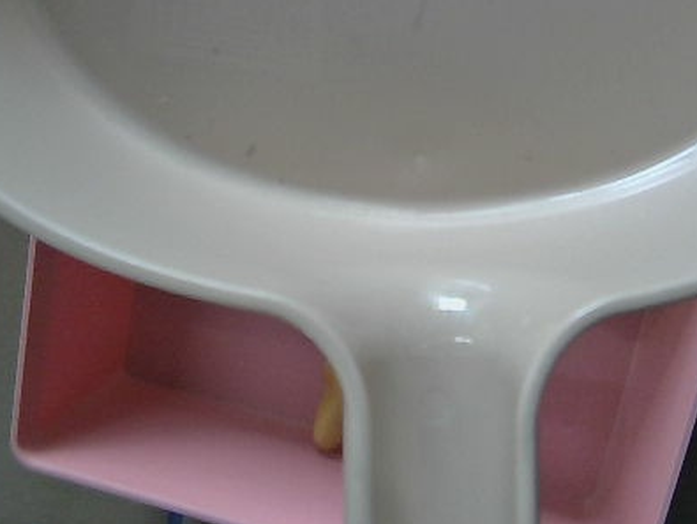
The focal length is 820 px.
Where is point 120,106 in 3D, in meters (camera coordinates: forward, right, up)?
(0.182, -0.051, 0.035)

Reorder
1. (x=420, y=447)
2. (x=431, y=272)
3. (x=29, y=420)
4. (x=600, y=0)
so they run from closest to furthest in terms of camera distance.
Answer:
(x=420, y=447) < (x=431, y=272) < (x=600, y=0) < (x=29, y=420)

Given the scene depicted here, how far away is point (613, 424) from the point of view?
0.47 meters

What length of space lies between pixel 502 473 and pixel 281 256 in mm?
55

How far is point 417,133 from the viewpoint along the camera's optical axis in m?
0.18

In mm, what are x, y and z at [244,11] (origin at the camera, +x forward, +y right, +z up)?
(181, -23, 56)

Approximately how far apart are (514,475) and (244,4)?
0.12 meters

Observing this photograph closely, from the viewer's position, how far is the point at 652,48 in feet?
0.57

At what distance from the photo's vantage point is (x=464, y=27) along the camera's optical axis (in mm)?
177

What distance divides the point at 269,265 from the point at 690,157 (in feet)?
0.30

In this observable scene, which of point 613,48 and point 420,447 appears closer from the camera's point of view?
point 420,447

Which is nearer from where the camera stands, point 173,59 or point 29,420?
point 173,59

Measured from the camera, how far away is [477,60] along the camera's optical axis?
6.99 inches

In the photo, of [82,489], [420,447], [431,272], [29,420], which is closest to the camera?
[420,447]

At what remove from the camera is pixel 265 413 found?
0.51 meters

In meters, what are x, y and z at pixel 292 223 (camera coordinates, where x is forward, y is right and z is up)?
(0.166, -0.011, 0.008)

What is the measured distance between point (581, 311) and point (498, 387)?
0.060 ft

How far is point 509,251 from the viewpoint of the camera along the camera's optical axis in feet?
0.51

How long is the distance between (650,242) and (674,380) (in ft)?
0.91

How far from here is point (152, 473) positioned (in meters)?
0.44

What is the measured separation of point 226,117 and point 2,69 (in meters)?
0.05

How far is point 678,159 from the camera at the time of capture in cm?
17.2

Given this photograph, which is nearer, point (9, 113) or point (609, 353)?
point (9, 113)
